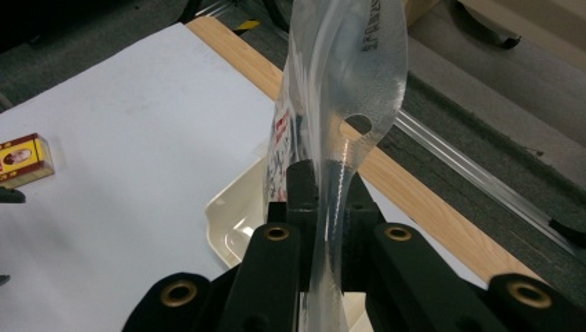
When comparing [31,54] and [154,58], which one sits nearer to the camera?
[154,58]

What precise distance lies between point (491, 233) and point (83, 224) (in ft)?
3.94

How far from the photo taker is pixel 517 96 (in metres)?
1.34

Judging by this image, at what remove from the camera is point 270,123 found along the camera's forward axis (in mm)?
474

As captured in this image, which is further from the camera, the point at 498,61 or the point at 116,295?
the point at 498,61

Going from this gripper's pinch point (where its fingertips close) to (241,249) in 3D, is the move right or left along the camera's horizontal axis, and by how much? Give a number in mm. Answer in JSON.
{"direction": "left", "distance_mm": 74}

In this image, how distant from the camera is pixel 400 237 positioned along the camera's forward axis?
73mm

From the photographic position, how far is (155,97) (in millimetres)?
483

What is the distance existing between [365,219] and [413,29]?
1688 mm

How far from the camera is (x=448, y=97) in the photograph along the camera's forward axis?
1.32 metres

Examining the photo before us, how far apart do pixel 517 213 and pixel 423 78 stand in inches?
26.52

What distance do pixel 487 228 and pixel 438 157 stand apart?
12.14 inches

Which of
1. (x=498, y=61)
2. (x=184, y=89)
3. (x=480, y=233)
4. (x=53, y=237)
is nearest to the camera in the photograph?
(x=53, y=237)

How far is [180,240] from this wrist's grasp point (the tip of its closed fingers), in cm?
32.5

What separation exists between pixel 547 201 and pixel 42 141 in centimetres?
150.2

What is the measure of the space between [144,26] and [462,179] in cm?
155.9

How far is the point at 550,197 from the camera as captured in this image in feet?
3.72

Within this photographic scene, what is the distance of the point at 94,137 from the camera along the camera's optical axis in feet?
1.46

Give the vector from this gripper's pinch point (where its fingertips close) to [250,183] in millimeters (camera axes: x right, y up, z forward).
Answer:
(-58, -15, 246)

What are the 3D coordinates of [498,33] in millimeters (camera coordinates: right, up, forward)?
(1028, 658, 1489)

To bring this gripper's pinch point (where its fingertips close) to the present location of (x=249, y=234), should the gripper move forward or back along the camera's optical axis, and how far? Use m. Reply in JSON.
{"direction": "forward", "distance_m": 0.278}

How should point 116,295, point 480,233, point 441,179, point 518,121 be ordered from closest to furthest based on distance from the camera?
point 116,295
point 480,233
point 441,179
point 518,121

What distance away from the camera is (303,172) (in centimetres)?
10.5

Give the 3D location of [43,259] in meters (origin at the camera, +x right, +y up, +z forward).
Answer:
(-0.305, -0.115, 0.365)

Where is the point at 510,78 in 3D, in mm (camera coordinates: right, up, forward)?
(1018, 407, 1389)

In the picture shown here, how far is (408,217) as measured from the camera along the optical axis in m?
0.43

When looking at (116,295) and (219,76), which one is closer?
(116,295)
